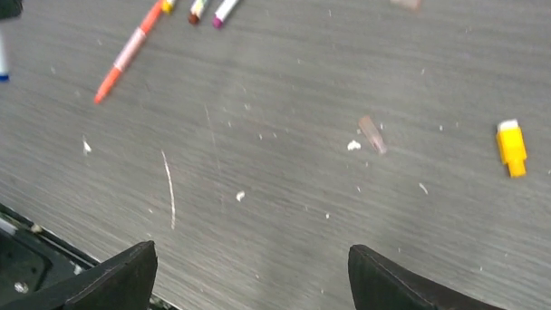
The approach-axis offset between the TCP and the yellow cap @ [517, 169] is 10.0 centimeters.
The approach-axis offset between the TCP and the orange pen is 30.6 centimeters.
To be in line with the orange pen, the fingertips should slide 12.5 centimeters to the left.
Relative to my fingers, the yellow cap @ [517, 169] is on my right.
